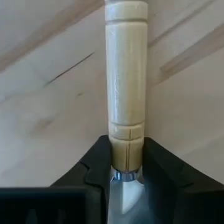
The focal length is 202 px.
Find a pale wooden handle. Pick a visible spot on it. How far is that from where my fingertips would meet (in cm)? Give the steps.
Where the fingertips would meet: pixel (124, 149), depth ~ 11.0 cm
Pale wooden handle: pixel (126, 69), depth ~ 7.3 cm
Forward = object depth - fingertip depth = 7.3 - 11.0 = -3.7 cm
Right of the fingertips ~ -0.3 cm
Down from the fingertips ~ -3.5 cm
Straight-line distance = sqrt(forward**2 + right**2 + down**2) = sqrt((-3.7)**2 + (-0.3)**2 + (-3.5)**2) = 5.1 cm
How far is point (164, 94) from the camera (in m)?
0.075
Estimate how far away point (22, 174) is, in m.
0.093
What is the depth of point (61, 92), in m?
0.078
